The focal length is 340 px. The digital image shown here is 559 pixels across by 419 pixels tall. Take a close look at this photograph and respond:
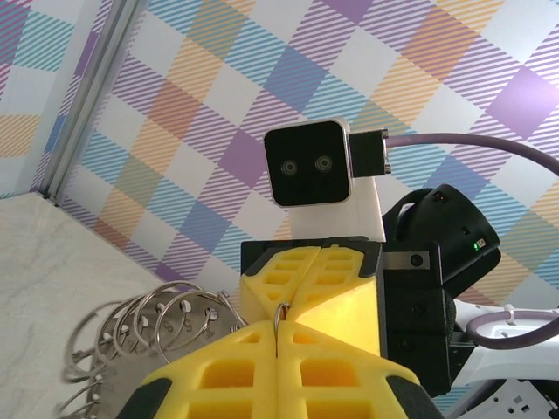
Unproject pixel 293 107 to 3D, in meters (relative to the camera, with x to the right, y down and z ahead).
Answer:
(0.035, -0.193, 0.643)

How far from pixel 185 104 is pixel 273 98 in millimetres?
178

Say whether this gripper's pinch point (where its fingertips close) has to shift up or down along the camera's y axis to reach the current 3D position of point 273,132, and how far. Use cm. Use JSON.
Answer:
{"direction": "up", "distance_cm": 7.4}

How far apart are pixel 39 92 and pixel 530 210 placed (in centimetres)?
90.2

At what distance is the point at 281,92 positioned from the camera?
0.640m

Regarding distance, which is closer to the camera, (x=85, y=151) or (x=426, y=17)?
(x=426, y=17)

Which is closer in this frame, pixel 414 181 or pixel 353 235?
pixel 353 235

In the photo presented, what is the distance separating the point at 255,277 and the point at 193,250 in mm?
655

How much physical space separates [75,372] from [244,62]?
1.857 feet

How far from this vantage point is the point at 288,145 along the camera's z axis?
172 millimetres

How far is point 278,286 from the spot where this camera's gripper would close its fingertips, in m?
0.025

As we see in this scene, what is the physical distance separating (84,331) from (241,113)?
458 mm

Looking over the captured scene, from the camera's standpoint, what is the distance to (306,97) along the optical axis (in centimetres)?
63.4

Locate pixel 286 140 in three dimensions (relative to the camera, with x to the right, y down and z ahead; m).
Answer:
(0.006, -0.035, 0.171)

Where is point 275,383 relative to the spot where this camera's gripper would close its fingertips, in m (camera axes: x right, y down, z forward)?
(-0.001, -0.004, -0.031)

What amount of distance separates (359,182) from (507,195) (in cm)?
58.0

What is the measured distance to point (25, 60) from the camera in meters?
0.538

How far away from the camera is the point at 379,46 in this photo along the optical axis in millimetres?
589

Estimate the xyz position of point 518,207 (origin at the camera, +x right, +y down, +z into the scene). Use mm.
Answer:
(444, -6, 618)

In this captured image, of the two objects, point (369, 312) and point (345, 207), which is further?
point (345, 207)

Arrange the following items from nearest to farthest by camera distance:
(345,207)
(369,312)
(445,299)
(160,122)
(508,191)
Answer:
(369,312), (445,299), (345,207), (508,191), (160,122)

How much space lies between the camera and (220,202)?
0.717 meters

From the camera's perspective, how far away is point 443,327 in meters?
0.152

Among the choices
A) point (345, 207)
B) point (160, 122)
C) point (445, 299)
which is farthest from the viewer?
point (160, 122)

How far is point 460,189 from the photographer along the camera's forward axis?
62.9 centimetres

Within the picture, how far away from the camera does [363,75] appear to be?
0.606 meters

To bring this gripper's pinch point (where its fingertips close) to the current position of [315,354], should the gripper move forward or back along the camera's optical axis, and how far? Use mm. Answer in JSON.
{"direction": "back", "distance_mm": 21}
